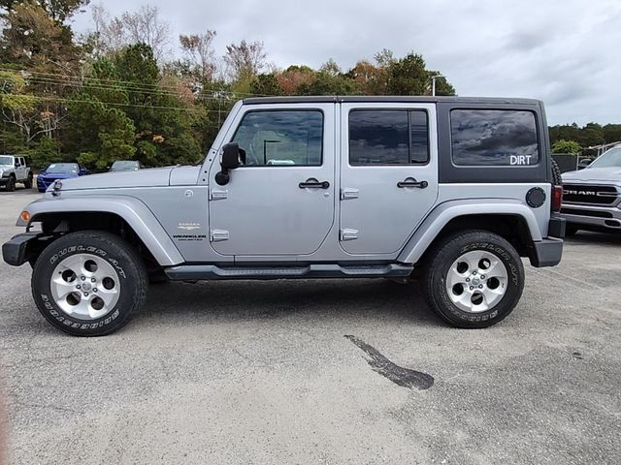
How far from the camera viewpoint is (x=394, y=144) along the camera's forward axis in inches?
164

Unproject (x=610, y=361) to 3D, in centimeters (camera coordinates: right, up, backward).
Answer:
(225, -97, -353)

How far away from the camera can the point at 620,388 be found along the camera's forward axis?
3107mm

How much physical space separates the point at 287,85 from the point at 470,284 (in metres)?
46.3

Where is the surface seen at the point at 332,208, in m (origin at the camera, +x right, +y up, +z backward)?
(0.19, 0.21, -4.09)

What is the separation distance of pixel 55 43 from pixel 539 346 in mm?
48728

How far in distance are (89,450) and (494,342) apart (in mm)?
3057

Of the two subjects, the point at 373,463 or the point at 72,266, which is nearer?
the point at 373,463

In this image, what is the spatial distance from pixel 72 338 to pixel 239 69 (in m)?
51.6

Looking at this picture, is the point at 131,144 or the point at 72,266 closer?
the point at 72,266

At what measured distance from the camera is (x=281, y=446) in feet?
8.16

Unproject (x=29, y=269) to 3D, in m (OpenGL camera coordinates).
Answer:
(-3.79, -0.50, -6.35)

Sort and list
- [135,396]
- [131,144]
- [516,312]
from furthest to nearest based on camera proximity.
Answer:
[131,144], [516,312], [135,396]

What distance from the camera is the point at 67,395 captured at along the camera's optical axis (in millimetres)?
2988

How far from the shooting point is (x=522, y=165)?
13.8 ft

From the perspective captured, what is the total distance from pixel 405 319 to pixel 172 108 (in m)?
32.2

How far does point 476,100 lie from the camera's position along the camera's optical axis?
167 inches

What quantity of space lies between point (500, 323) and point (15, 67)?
4357 centimetres

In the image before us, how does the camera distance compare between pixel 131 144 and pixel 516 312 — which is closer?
pixel 516 312

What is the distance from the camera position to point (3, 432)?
258cm

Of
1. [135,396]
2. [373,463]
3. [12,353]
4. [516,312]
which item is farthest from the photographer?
[516,312]

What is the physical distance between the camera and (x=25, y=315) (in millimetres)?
4488

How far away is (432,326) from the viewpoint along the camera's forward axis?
4254 millimetres
